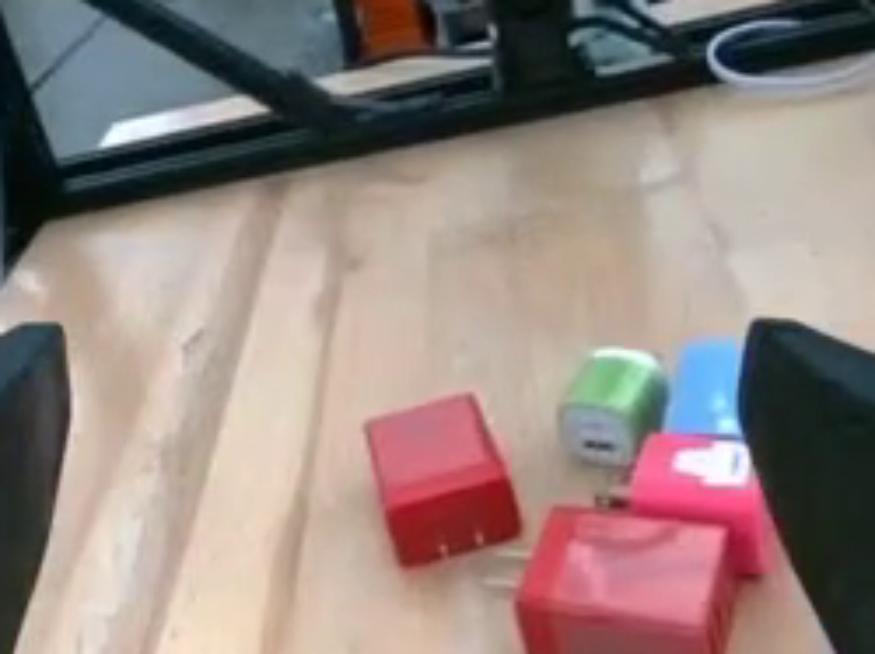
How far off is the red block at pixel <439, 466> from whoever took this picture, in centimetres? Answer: ~39.3 cm
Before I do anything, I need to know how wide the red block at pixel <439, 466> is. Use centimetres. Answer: ~4.4 cm
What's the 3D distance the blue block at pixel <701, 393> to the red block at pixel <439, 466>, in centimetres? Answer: ~9.4 cm
